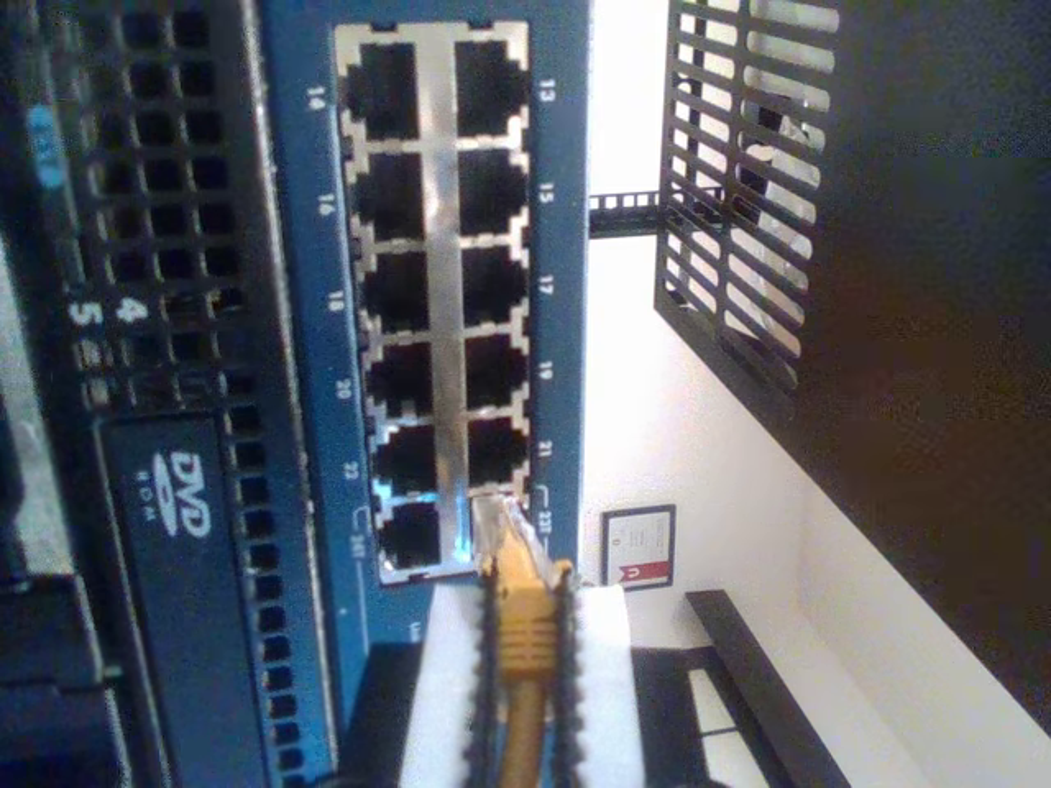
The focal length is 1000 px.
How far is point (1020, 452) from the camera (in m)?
0.291
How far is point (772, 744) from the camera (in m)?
3.504
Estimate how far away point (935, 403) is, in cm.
33.0
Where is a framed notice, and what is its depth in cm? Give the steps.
Pixel: (637, 545)
Edges: (601, 547), (674, 547)
Apparent span = 674 - 601 = 73 px
True span ≈ 28.6 cm
Depth = focal length × true span / apparent span = 1000 × 28.6 / 73 = 391.8 cm
